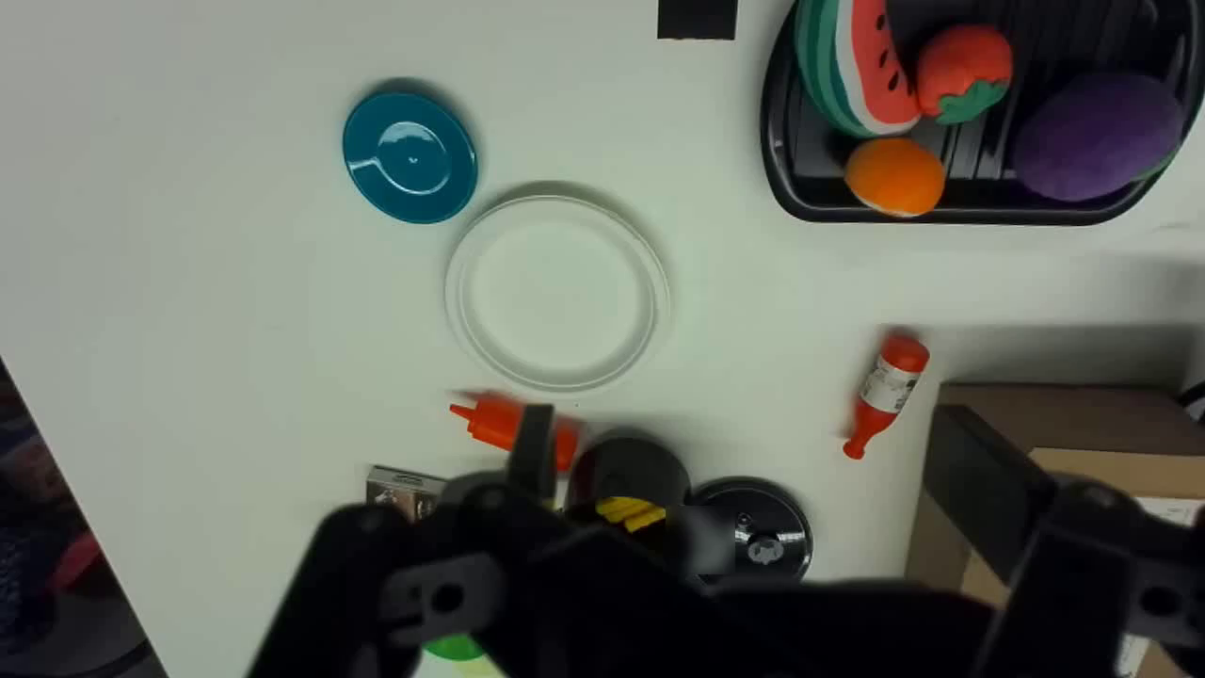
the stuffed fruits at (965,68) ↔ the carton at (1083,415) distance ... 27.2 cm
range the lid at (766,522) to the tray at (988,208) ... 32.4 cm
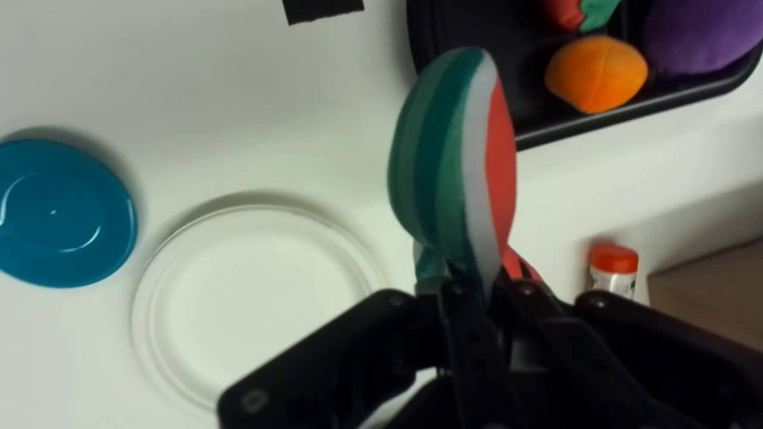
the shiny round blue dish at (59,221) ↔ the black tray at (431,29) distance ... 26.5 cm
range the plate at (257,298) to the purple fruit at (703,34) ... 34.1 cm
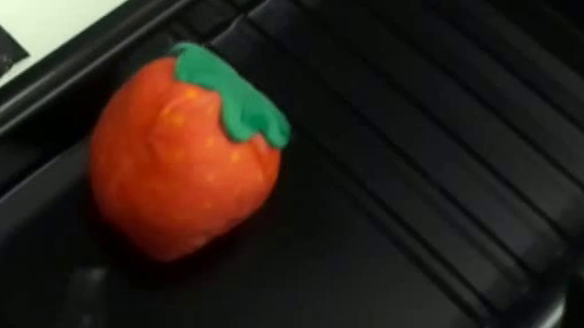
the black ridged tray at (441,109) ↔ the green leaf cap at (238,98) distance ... 8.9 cm
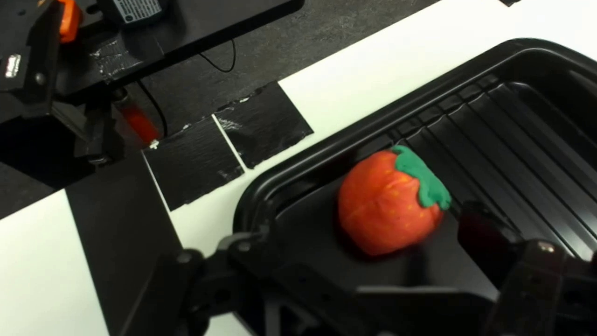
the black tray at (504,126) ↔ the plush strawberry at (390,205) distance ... 11.9 cm
